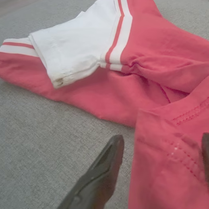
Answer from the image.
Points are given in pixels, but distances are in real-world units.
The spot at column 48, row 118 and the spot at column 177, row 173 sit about 0.13 metres from each other.
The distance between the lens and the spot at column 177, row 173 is 0.08 metres.
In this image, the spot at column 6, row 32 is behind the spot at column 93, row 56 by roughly 0.15 metres.
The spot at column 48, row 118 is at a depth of 0.19 metres.
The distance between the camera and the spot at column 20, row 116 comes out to 0.20 metres.
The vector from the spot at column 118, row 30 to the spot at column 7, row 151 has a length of 0.14 metres.
